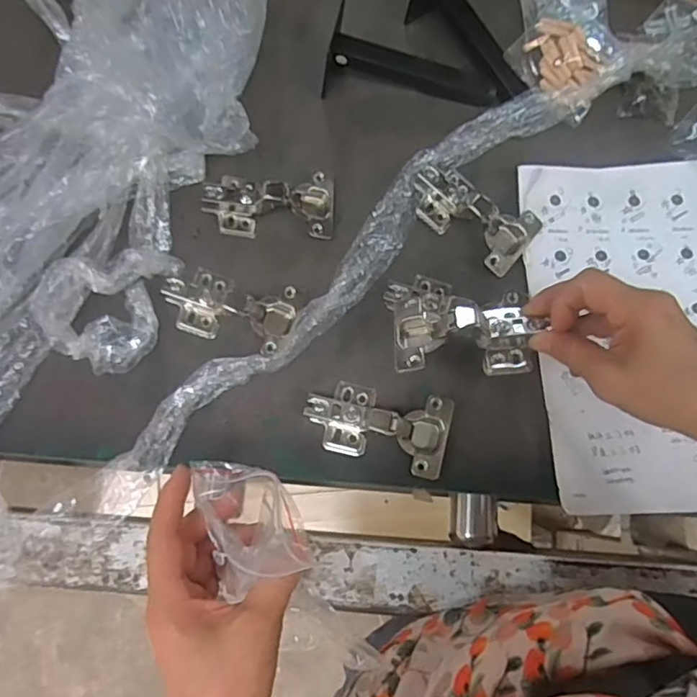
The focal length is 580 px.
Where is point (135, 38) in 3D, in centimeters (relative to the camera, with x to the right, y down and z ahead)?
(-17.9, -26.0, 48.4)

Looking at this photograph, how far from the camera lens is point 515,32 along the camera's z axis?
0.523 metres

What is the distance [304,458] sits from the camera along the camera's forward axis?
0.451 meters

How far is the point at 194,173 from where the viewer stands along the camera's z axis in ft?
1.626

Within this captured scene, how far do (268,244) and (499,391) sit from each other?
8.96 inches

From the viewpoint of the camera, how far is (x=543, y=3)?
52.2cm

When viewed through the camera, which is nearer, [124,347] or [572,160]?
[124,347]

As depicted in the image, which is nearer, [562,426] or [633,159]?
[562,426]

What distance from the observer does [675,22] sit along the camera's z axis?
0.536 meters

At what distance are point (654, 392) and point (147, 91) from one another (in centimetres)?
41.7

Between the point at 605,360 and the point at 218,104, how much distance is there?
13.88 inches

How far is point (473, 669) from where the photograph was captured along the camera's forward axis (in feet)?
0.991

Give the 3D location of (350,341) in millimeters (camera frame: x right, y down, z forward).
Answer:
(1, -6, 466)

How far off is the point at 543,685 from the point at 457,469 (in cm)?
18.3

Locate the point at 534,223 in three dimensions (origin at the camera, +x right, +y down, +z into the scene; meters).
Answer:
(0.154, -0.104, 0.479)

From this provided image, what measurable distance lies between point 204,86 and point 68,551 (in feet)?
1.243

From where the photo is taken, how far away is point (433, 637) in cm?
37.9

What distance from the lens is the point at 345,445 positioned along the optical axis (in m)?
0.445

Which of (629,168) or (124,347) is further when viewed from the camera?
(629,168)

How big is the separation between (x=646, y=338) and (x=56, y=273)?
15.61 inches

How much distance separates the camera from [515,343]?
40.5cm
